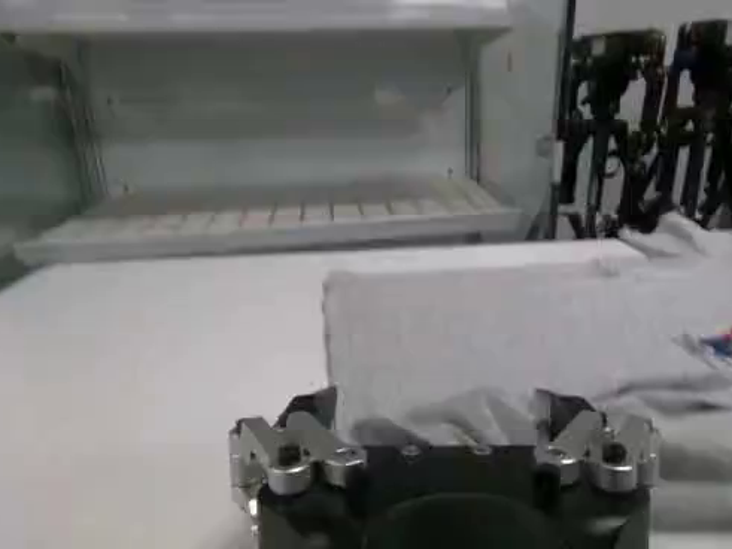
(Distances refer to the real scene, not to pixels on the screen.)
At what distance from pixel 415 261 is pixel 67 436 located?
14.01 inches

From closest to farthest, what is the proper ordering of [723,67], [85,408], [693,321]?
1. [85,408]
2. [693,321]
3. [723,67]

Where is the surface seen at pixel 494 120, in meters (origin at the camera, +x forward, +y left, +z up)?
(1.138, -0.302, 0.362)

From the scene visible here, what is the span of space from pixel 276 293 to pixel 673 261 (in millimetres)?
418

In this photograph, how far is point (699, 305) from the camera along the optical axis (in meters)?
0.406

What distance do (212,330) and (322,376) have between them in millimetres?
124

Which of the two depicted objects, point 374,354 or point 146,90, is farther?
point 146,90

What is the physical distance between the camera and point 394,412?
0.911 feet

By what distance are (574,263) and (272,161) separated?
36.04 inches

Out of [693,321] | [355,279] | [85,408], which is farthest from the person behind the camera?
[355,279]

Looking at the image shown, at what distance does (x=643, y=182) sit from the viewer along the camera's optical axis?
961mm

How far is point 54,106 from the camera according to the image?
114.4 cm

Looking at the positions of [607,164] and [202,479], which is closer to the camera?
[202,479]

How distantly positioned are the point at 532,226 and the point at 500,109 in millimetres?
321

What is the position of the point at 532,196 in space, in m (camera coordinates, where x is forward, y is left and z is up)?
(0.915, -0.318, 0.149)

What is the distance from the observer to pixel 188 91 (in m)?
1.198

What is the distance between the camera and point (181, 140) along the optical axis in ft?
4.049

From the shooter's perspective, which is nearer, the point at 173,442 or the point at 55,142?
the point at 173,442

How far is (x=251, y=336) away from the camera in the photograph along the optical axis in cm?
40.0

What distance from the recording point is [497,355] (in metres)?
0.352

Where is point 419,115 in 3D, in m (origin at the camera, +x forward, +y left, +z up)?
(1.246, -0.138, 0.402)

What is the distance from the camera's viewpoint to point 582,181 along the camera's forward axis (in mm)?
1127

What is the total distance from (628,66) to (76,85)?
1.216m
